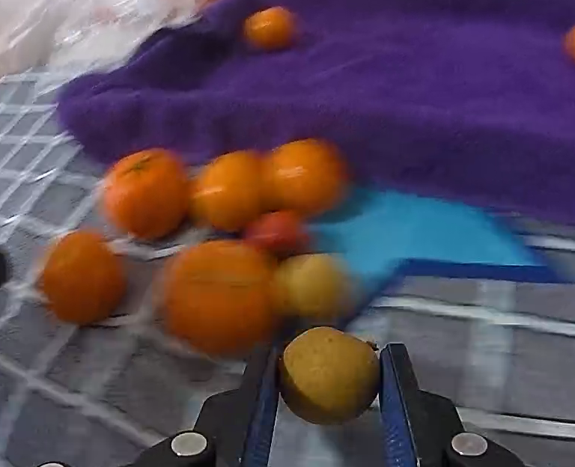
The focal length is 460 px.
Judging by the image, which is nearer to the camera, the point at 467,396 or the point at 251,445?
the point at 251,445

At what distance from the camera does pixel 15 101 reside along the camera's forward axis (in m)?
0.362

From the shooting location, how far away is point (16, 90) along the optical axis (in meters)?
0.372

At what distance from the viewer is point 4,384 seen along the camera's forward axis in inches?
6.37

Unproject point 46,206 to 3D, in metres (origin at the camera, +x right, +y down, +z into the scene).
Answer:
(-0.140, -0.016, 0.242)

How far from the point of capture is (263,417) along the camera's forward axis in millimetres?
90

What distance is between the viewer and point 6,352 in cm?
17.4

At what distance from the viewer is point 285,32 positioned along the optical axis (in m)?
0.297

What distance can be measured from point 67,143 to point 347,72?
19.3 cm

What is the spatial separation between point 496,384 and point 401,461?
69mm

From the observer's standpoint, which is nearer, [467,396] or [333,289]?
[467,396]

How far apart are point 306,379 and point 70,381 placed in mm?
107

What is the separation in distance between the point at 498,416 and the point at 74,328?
16.5cm

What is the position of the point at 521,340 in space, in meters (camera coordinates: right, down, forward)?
(0.078, 0.036, 0.137)

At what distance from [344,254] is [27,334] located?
14.5cm

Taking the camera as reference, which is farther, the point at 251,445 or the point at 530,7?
the point at 530,7

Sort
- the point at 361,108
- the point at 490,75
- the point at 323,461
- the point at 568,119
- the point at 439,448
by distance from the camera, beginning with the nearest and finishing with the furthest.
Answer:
the point at 439,448 → the point at 323,461 → the point at 361,108 → the point at 568,119 → the point at 490,75

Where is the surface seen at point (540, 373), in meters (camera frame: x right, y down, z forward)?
(0.081, 0.045, 0.128)

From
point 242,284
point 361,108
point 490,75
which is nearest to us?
point 242,284

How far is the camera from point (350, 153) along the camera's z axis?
0.193 m

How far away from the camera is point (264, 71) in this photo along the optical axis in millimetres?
289

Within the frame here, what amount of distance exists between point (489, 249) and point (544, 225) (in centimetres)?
2.8

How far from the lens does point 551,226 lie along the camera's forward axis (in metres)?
0.166
